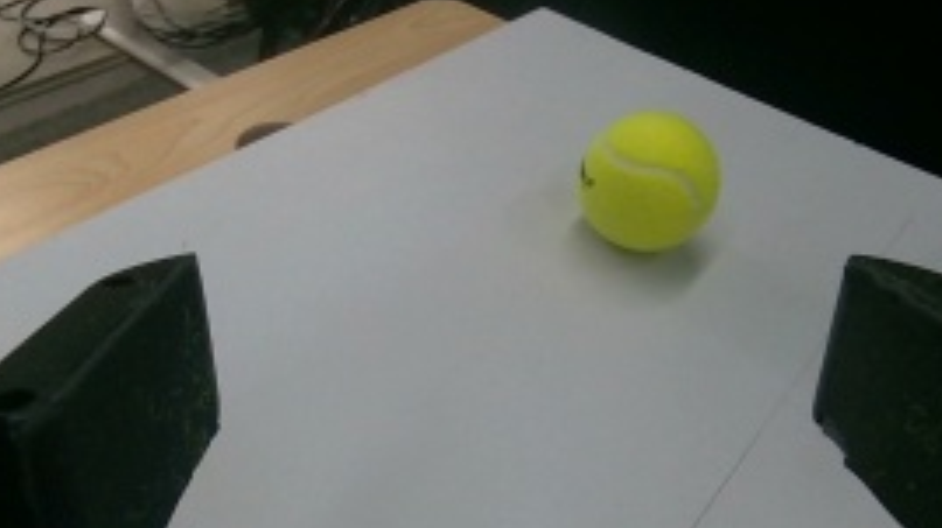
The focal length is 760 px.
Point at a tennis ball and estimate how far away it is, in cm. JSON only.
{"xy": [653, 166], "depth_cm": 33.7}
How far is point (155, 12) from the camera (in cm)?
197.9
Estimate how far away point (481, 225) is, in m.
0.382
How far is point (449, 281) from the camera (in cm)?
35.1
